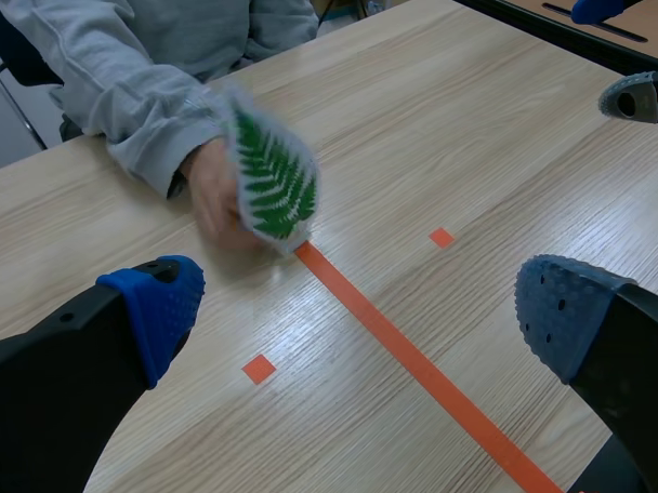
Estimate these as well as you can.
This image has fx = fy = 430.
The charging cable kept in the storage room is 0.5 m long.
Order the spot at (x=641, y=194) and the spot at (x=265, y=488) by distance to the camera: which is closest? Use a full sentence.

Checking the spot at (x=641, y=194) against the spot at (x=265, y=488), the one with less depth is the spot at (x=265, y=488).

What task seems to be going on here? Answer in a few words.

Placing or handing over a card

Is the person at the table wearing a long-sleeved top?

Yes, the person is wearing a grey long-sleeved top.

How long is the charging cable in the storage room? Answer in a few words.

0.5 m

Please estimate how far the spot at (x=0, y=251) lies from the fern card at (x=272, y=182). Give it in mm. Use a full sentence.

From the spot at (x=0, y=251) to the fern card at (x=272, y=182) it is 297 mm.

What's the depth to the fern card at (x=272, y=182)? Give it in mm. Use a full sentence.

In camera coordinates, the fern card at (x=272, y=182) has a depth of 340 mm.

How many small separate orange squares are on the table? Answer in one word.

Two

